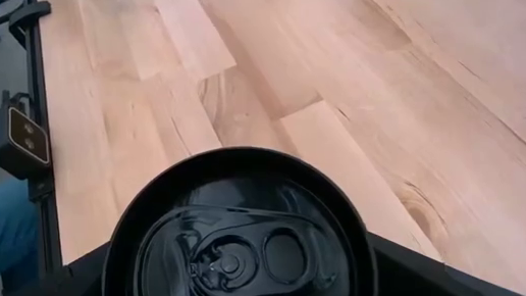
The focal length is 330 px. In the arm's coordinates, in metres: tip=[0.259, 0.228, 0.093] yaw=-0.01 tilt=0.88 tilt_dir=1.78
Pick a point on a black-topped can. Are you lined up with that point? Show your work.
Black-topped can: at (240, 253)
Where the gripper would land, going straight down: (247, 235)
Gap right in the image ≈ 0.001 m
Gap up in the image ≈ -0.013 m
Image right, in the arm's axes = (cos(yaw), sin(yaw)) = (cos(-0.01), sin(-0.01)) = (1.000, -0.010)
Image up, in the arm's axes = (-sin(yaw), cos(yaw)) = (0.010, 1.000)
Move = gap right * image right + gap up * image up = 0.001 * (1.000, -0.010) + (-0.013) * (0.010, 1.000) = (0.001, -0.013) m
Target = tip + move = (0.259, 0.228) + (0.001, -0.013) = (0.260, 0.215) m
Length of the move = sqrt(0.001^2 + (-0.013)^2) = 0.013 m
Lined up (within 0.02 m)? 0.013 < 0.02, so yes
